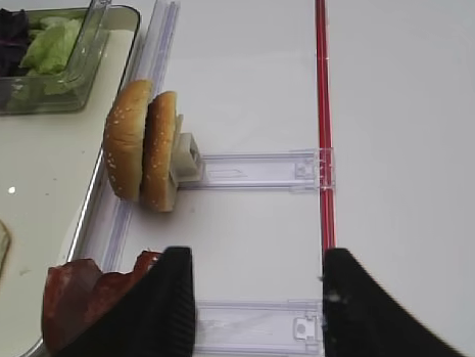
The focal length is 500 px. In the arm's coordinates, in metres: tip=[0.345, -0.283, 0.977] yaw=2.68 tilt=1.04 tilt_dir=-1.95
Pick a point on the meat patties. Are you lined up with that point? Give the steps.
Meat patties: at (84, 291)
Going straight down, the gripper lands: below the picture
Offset right in the picture ~ -0.129 m
Offset up in the picture ~ 0.062 m
Picture right, in the arm's axes = (cos(yaw), sin(yaw)) = (cos(2.68), sin(2.68)) = (-0.895, 0.445)
Picture up, in the arm's axes = (-sin(yaw), cos(yaw)) = (-0.445, -0.895)
Move = offset right * picture right + offset up * picture up = -0.129 * (-0.895, 0.445) + 0.062 * (-0.445, -0.895) = (0.088, -0.113) m
Goal = tip + move = (0.345, -0.283) + (0.088, -0.113) = (0.433, -0.396) m
Distance to move = sqrt(0.088**2 + (-0.113)**2) = 0.143 m
Lined up (within 0.02 m)? 0.143 >= 0.02, so no
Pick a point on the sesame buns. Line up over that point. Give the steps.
Sesame buns: at (143, 150)
Going straight down, the gripper lands: below the picture
Offset right in the picture ~ -0.100 m
Offset up in the picture ~ 0.154 m
Picture right, in the arm's axes = (cos(yaw), sin(yaw)) = (cos(2.68), sin(2.68)) = (-0.895, 0.445)
Picture up, in the arm's axes = (-sin(yaw), cos(yaw)) = (-0.445, -0.895)
Move = offset right * picture right + offset up * picture up = -0.100 * (-0.895, 0.445) + 0.154 * (-0.445, -0.895) = (0.021, -0.182) m
Goal = tip + move = (0.345, -0.283) + (0.021, -0.182) = (0.366, -0.465) m
Distance to move = sqrt(0.021**2 + (-0.182)**2) = 0.183 m
Lined up to begin with (within 0.02 m)? 0.183 >= 0.02, so no
